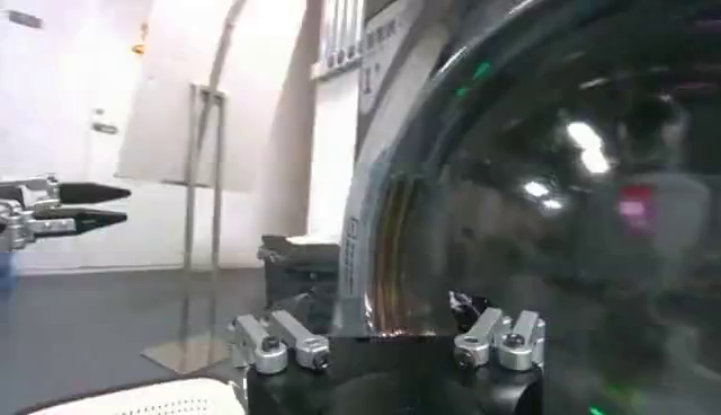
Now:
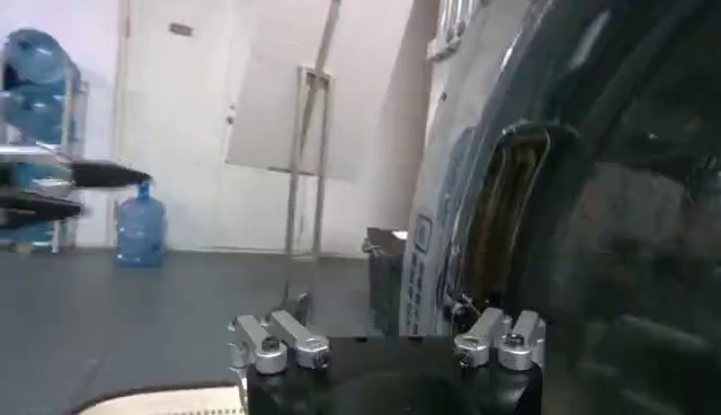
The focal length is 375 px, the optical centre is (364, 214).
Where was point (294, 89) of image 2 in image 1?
[187, 105]
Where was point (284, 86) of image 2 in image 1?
[178, 102]
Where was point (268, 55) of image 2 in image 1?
[161, 72]
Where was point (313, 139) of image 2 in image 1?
[208, 153]
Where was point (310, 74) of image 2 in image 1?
[204, 92]
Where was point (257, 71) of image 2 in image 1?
[149, 86]
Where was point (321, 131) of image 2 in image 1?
[216, 145]
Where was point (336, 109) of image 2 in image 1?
[230, 125]
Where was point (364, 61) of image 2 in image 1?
[256, 81]
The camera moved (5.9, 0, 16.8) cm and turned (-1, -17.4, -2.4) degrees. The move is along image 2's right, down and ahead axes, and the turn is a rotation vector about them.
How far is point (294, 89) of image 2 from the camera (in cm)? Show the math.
Same point in image 1: (187, 105)
Lens distortion: small
With the camera's turn undone = (187, 105) rotated by (1, 17.4, 2.4) degrees = (316, 103)
Parallax in x = 316 - 294 = 22 px
Pixels from centre = 316 - 364 = -48 px
Depth = (focal length * move right - pixels from centre * move ahead) / parallax = (375 * 5.9 - (-48) * 16.8) / 22 = (2212.5 - (-806.4)) / 22 = 3018.9 / 22 = 137.2 cm
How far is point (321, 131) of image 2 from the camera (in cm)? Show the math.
Same point in image 1: (216, 145)
Lens distortion: small
With the camera's turn undone = (216, 145) rotated by (1, 17.4, 2.4) degrees = (339, 140)
Parallax in x = 339 - 321 = 18 px
Pixels from centre = 339 - 364 = -25 px
Depth = (focal length * move right - pixels from centre * move ahead) / parallax = (375 * 5.9 - (-25) * 16.8) / 18 = (2212.5 - (-420)) / 18 = 2632.5 / 18 = 146.2 cm
